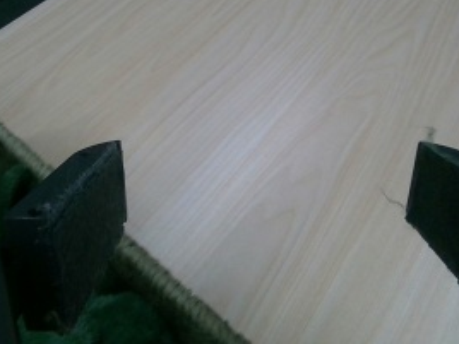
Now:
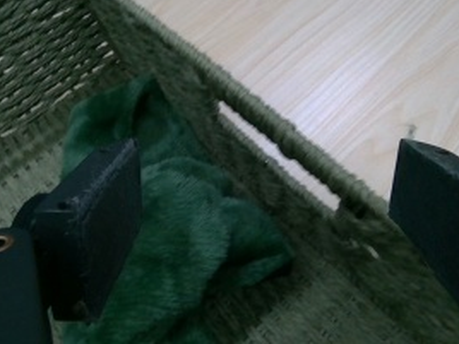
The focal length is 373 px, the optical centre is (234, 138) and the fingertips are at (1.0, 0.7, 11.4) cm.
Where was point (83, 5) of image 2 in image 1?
out of view
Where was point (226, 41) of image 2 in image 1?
[121, 111]
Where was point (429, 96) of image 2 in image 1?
[315, 154]
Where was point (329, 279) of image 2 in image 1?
out of view
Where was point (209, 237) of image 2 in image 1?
out of view
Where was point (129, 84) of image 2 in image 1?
[3, 175]
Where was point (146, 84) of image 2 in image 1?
[21, 175]
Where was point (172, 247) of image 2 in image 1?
out of view
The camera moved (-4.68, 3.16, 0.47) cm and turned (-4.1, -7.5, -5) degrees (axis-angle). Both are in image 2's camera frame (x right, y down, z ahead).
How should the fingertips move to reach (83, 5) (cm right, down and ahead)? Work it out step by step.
Same point in image 1: out of view, so can't triangulate
Depth ≈ 26.8 cm
Right of the camera ≈ -11.0 cm
Down from the camera ≈ -9.6 cm
Offset = (right, down, depth) − fingertips = (-11.0, -9.6, 26.8) − (1.0, 0.7, 11.4) = (-12.0, -10.3, 15.4) cm
If I closed now, would that point be between the fingertips? no
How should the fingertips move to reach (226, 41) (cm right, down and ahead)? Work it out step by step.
Same point in image 1: (121, 111)
Lens distortion: small
Without the rotation = (121, 111) rotated by (4.1, 7.5, 5) degrees = (176, 78)
Disparity in x = 176 − 226 = -50 px
Pixels from centre = 176 − 234 = -58 px
Depth = (focal length × move right − pixels from centre × move ahead) ÷ disparity = (373 × (-4.68) − (-58) × 0.47) ÷ (-50) = (-1745.64 − (-27.26)) ÷ (-50) = -1718.38 ÷ (-50) = 34.4 cm
Right of the camera = (x − centre x) × depth ÷ focal length = (226 − 234) × 34.4 ÷ 373 = -0.7 cm
Down from the camera = (y − centre y) × depth ÷ focal length = (41 − 138) × 34.4 ÷ 373 = -8.9 cm
Offset = (right, down, depth) − fingertips = (-0.7, -8.9, 34.4) − (1.0, 0.7, 11.4) = (-1.7, -9.6, 23.0) cm
If I closed now, would that point be between the fingertips? no
